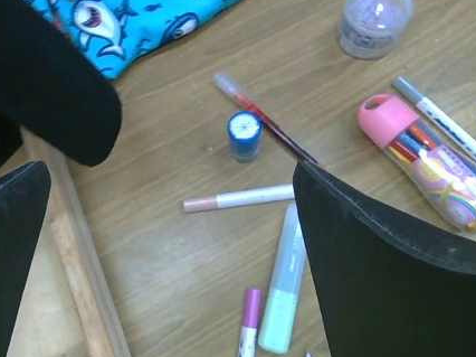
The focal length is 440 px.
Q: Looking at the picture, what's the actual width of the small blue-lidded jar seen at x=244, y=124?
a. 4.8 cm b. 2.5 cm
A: b
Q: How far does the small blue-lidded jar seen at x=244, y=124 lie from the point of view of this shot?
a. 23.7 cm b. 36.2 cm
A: b
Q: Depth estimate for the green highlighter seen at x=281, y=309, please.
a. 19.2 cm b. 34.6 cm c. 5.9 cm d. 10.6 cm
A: b
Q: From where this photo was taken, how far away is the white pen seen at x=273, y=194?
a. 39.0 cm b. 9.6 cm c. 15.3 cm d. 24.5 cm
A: a
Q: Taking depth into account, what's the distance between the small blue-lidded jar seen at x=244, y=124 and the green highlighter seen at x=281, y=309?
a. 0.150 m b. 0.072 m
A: a
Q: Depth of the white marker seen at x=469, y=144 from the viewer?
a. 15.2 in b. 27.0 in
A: a
